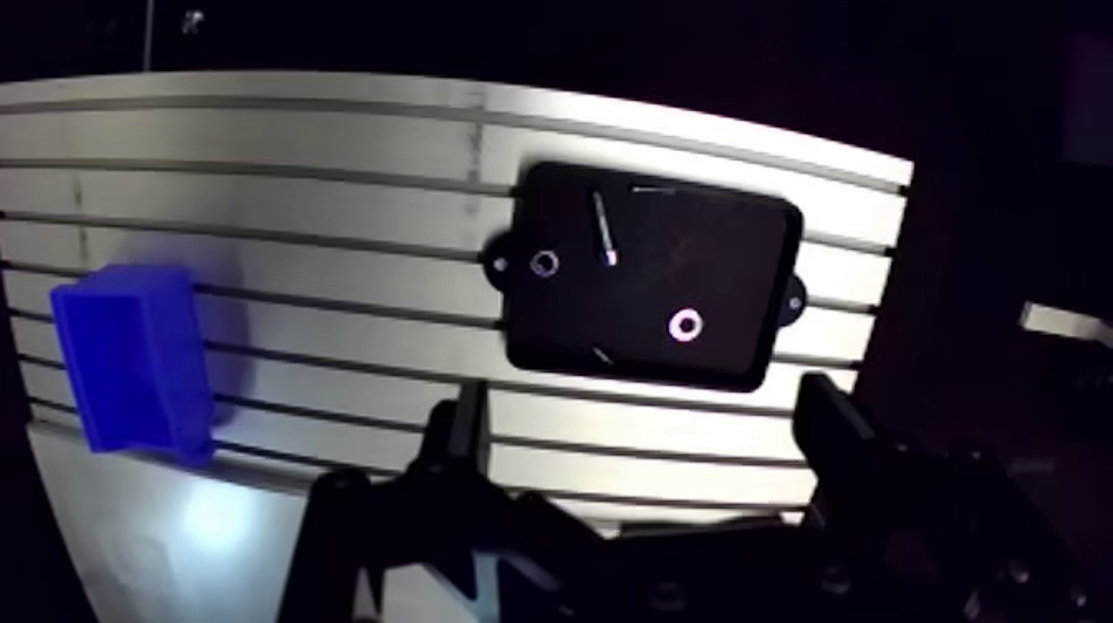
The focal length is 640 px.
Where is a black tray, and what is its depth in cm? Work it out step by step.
Location: (731, 249)
Opposite edges: (630, 380), (654, 176)
Apparent size = √((654 - 630)² + (380 - 176)²) = 205 px
Real size ≈ 15.1 cm
Distance from the camera = focal length · real size / apparent size = 640 · 15.1 / 205 = 47.1 cm
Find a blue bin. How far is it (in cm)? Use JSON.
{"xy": [131, 357], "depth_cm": 48.1}
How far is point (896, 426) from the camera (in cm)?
162.7
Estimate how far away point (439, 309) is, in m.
0.468
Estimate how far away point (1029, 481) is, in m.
1.710
